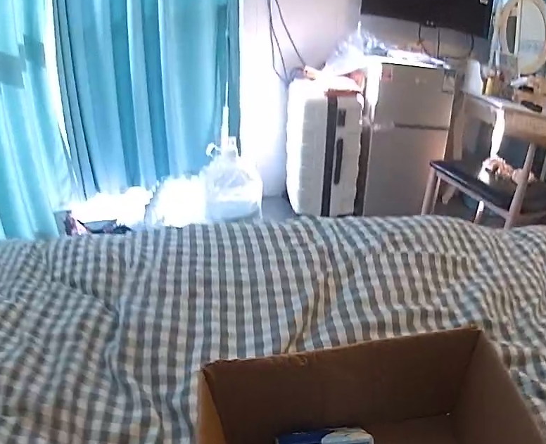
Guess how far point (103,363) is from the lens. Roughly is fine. ~41 cm
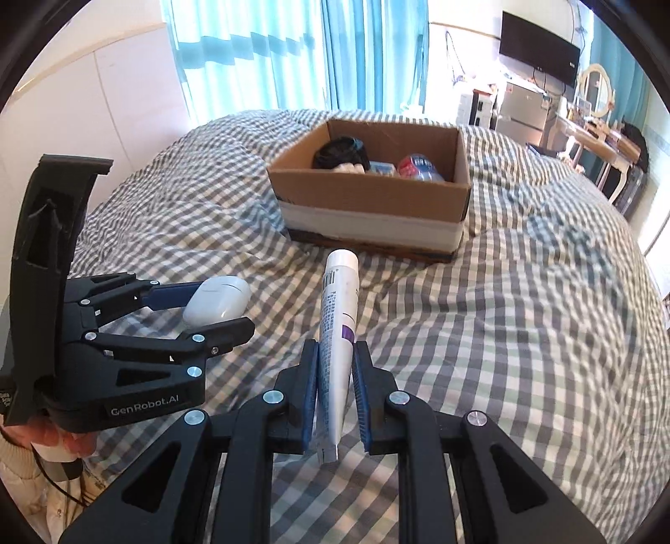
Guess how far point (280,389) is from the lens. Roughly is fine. ~8 cm
